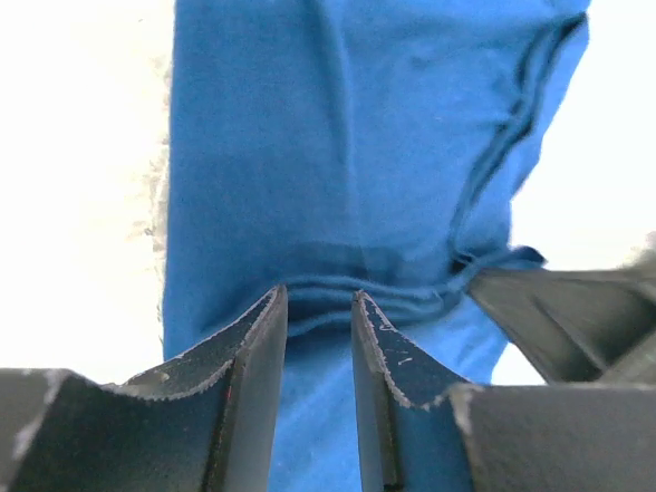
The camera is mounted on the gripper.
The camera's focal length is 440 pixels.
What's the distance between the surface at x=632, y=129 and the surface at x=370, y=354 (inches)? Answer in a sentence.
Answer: Measured in 3D, the distance from the surface at x=632, y=129 to the surface at x=370, y=354 is 14.7 inches.
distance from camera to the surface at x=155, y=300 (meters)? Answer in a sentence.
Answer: The surface at x=155, y=300 has a depth from the camera of 0.184 meters.
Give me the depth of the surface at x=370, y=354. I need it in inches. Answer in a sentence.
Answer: From the viewpoint of this photo, the surface at x=370, y=354 is 3.6 inches away.
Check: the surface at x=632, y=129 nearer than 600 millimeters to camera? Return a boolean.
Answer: True
